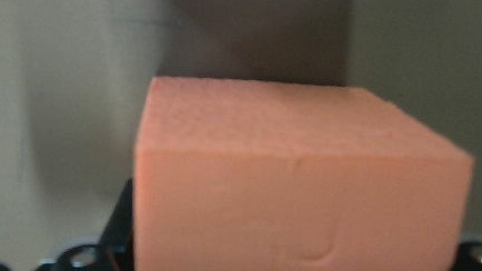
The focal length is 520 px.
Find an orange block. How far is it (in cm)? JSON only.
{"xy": [299, 208], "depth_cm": 9.3}
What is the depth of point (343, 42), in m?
0.148
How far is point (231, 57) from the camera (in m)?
0.148
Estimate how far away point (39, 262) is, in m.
0.109
